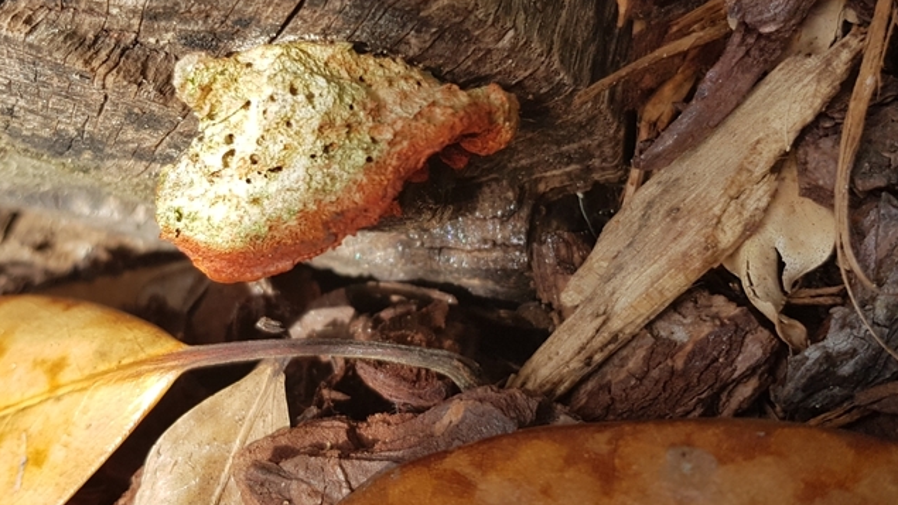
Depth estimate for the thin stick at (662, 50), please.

205 millimetres

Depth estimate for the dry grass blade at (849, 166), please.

192 millimetres

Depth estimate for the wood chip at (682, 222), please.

203 millimetres

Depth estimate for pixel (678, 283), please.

200 millimetres

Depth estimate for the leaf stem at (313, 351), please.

207 millimetres

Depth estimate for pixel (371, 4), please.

182 millimetres

